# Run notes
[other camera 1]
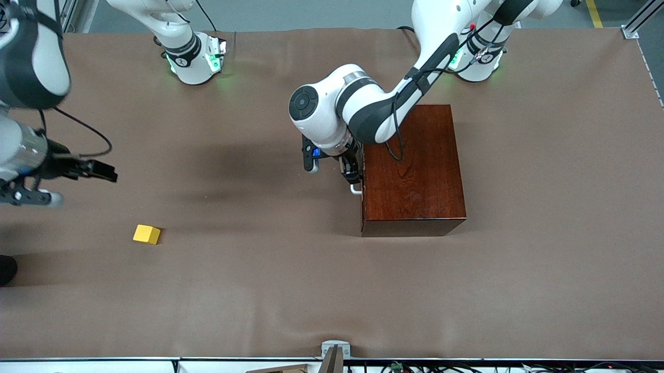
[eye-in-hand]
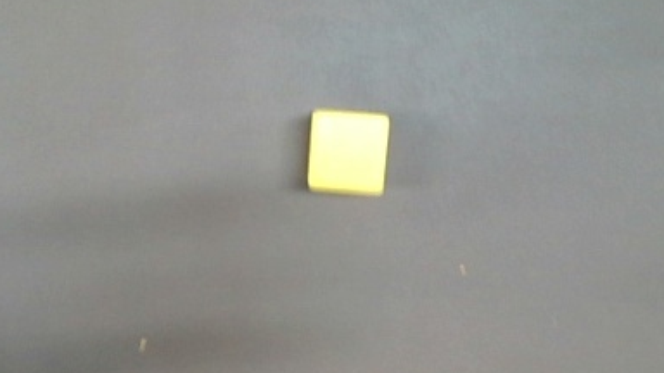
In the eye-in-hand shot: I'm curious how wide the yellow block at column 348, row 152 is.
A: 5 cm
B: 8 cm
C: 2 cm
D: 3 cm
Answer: A
